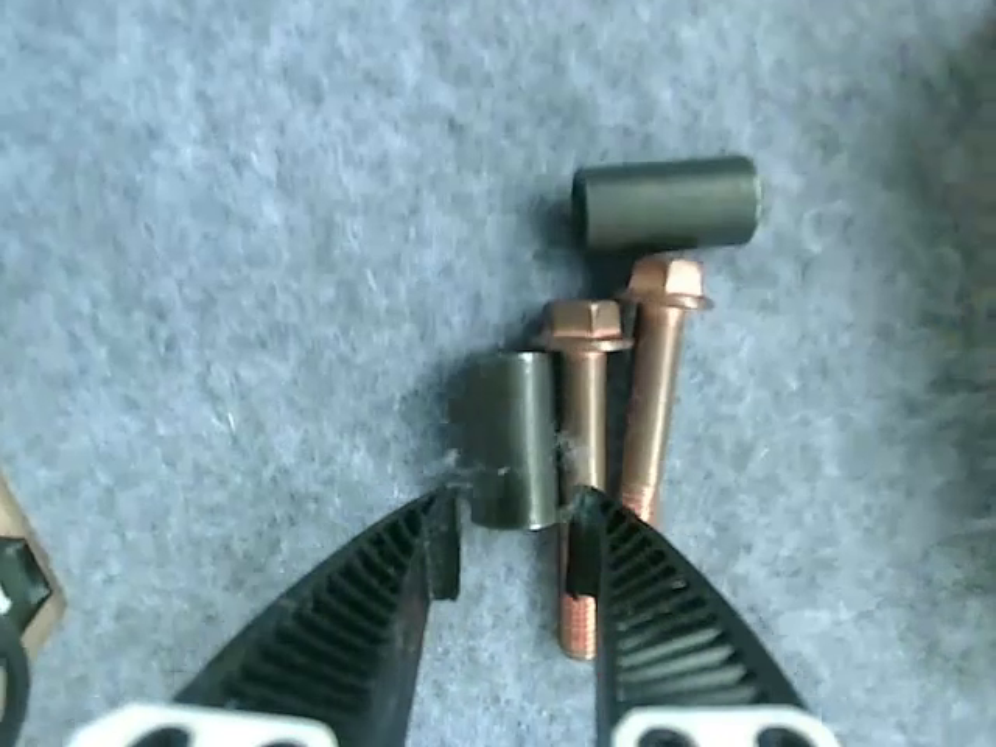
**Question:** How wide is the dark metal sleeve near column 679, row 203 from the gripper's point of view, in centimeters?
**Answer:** ~1.6 centimeters

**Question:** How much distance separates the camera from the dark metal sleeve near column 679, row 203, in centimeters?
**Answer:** ~13.4 centimeters

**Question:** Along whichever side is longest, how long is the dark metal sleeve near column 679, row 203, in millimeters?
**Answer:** ~36 millimeters

